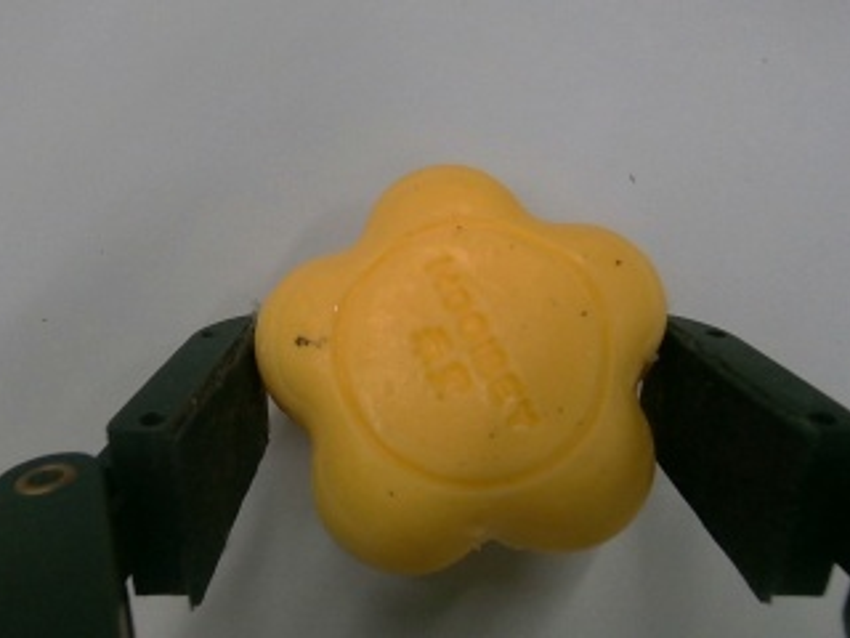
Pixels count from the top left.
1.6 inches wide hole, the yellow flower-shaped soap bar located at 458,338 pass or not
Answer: No.
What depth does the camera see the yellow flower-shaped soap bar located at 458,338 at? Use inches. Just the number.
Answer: 3.3
